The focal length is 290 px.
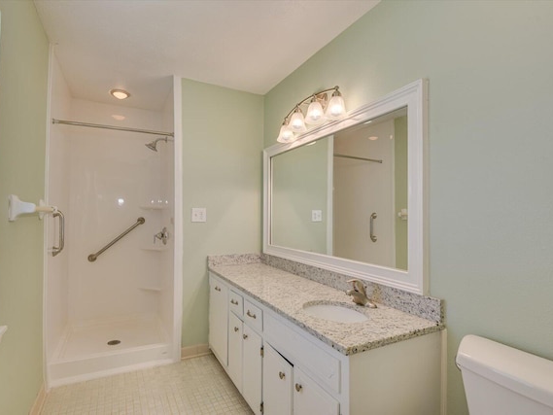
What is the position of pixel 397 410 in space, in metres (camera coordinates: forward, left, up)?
(1.10, -0.46, -0.77)

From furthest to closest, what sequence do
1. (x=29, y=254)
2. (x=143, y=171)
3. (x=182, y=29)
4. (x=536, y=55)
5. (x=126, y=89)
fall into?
1. (x=143, y=171)
2. (x=126, y=89)
3. (x=182, y=29)
4. (x=29, y=254)
5. (x=536, y=55)

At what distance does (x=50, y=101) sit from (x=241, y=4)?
1427 millimetres

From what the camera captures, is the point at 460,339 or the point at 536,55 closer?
the point at 536,55

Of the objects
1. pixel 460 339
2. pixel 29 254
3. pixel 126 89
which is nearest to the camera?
pixel 460 339

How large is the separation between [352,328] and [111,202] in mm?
2861

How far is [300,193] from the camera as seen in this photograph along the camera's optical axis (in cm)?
223

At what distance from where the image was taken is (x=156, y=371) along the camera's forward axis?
2.15 meters

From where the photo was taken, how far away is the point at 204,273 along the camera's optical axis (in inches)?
94.3

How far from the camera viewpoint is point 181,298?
232 centimetres

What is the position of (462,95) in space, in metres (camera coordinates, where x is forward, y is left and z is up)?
(1.16, -0.74, 0.45)

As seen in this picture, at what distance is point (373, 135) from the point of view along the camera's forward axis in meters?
1.60

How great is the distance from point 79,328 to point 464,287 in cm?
331

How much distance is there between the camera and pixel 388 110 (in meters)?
1.46

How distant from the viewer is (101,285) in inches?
118

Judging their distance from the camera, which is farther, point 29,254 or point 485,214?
point 29,254

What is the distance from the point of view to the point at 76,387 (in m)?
1.95

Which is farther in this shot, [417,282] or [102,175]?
[102,175]

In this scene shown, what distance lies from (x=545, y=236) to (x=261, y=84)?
217 centimetres

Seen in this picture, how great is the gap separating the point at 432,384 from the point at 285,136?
1715mm

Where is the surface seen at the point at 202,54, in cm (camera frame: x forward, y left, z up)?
(203, 53, 109)

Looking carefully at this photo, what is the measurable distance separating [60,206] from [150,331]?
144 centimetres

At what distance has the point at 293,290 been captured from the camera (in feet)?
5.61
